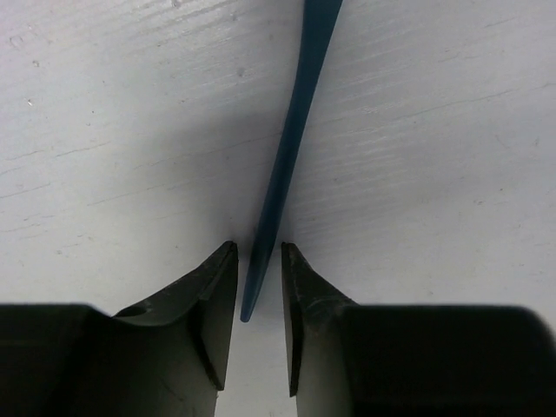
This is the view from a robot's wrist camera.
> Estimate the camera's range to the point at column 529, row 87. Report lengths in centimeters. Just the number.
11.0
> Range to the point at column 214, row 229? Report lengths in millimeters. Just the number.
143
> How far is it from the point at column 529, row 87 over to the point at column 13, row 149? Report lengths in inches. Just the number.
7.1
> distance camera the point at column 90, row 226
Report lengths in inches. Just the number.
5.6
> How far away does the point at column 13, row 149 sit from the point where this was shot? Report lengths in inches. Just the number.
4.9
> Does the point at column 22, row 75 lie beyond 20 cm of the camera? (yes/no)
no
